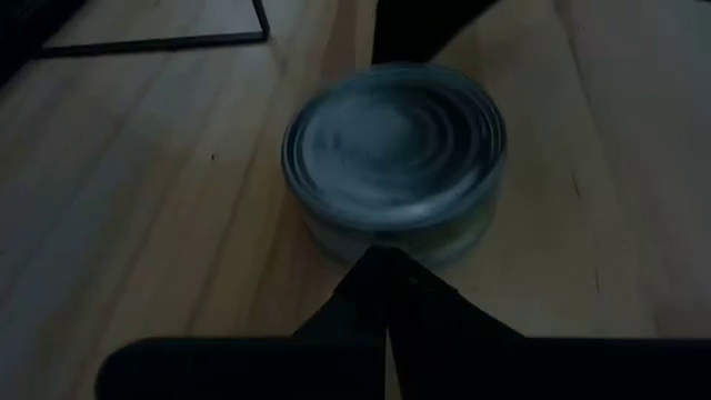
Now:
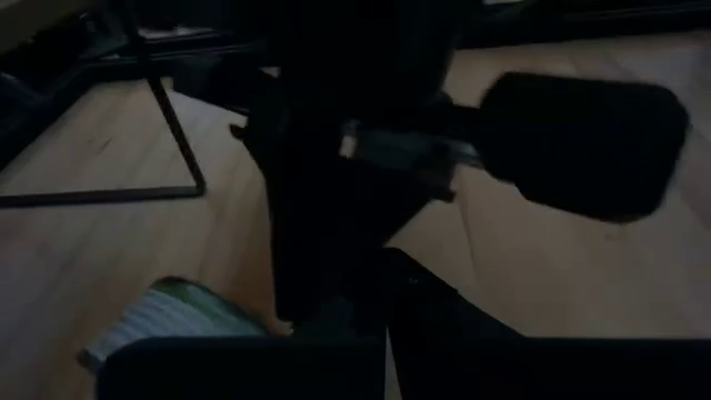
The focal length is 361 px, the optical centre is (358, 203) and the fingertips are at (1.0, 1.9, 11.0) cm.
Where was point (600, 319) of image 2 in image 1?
out of view
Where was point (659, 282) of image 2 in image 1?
out of view
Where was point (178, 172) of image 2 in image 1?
[242, 18]
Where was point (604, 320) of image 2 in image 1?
out of view
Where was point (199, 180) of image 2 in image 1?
[263, 24]
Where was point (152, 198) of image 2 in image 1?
[215, 44]
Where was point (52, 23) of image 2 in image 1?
out of view
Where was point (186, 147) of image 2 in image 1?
out of view
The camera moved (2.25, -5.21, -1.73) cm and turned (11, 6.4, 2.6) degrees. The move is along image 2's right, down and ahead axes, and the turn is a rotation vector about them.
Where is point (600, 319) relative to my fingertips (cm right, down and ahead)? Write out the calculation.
Match in image 1: out of view, so can't triangulate
Estimated depth ≈ 17.2 cm
Right of the camera ≈ 11.7 cm
Down from the camera ≈ 5.6 cm
From the fingertips = (right, down, depth) - fingertips = (11.7, 5.6, 17.2) - (1.0, 1.9, 11.0) = (10.7, 3.7, 6.2) cm
Between the fingers? no
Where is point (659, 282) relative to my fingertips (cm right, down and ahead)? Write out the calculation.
Match in image 1: out of view, so can't triangulate
Estimated depth ≈ 18.1 cm
Right of the camera ≈ 15.3 cm
Down from the camera ≈ 4.0 cm
From the fingertips = (right, down, depth) - fingertips = (15.3, 4.0, 18.1) - (1.0, 1.9, 11.0) = (14.3, 2.1, 7.1) cm
Between the fingers? no
